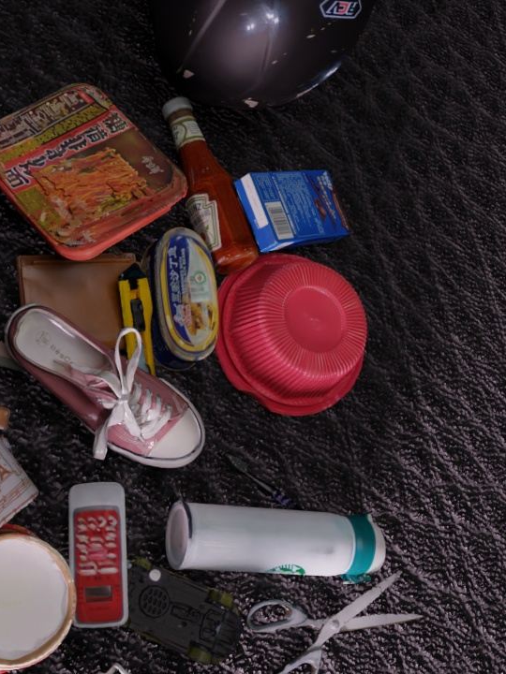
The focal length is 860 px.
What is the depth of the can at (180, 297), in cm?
91.7
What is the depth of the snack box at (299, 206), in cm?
97.7
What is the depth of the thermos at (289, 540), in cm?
87.4
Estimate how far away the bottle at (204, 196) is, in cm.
95.9
